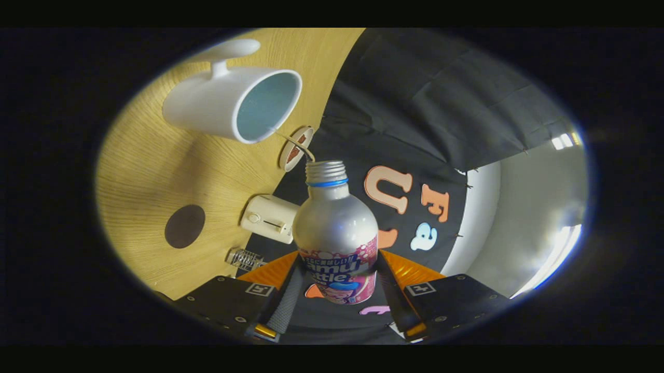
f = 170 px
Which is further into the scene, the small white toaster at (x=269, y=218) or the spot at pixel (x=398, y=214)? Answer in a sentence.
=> That's the spot at pixel (x=398, y=214).
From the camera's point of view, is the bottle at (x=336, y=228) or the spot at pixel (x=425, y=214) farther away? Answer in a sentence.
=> The spot at pixel (x=425, y=214) is farther.
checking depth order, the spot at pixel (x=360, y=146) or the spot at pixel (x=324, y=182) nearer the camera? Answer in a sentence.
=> The closer one is the spot at pixel (x=324, y=182).
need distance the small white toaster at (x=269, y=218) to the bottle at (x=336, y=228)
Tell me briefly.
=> 425 mm
